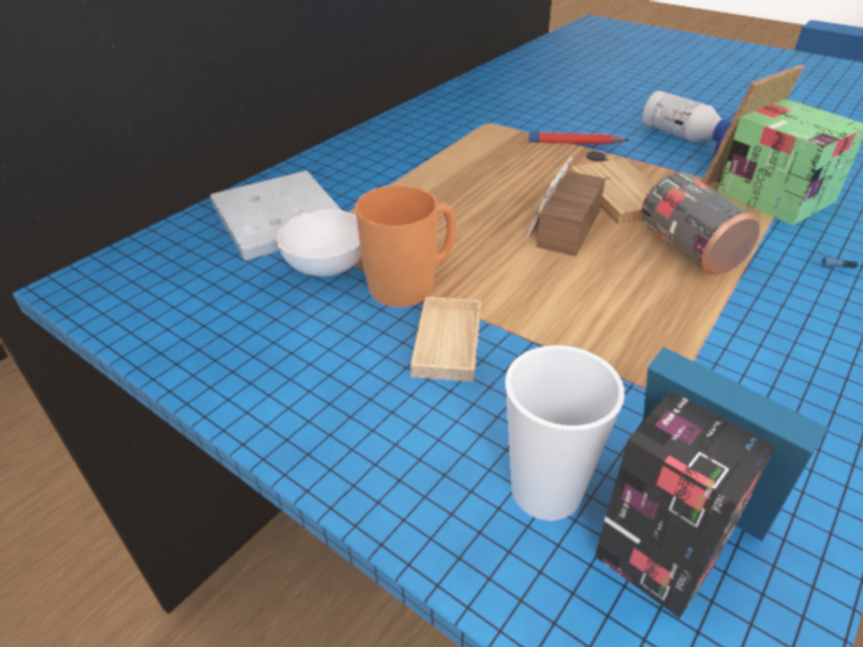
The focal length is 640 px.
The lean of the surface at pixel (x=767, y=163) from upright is 0 deg.
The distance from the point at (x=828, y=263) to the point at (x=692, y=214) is 167 mm.
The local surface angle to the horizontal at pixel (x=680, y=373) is 17 deg.
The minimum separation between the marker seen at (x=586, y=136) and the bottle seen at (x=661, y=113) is 61 mm.
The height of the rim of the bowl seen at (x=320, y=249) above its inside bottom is 36 mm.
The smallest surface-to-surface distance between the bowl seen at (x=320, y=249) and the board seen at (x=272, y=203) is 16 mm.
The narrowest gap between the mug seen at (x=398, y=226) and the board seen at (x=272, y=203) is 99 mm.
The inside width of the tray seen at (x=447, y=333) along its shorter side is 51 mm.
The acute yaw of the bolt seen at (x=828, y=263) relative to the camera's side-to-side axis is 12 deg.
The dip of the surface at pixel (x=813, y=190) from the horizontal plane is 89 deg.
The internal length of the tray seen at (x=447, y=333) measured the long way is 96 mm.
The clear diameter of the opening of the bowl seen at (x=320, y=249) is 93 mm.
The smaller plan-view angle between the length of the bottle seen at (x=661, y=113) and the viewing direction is 42 deg.
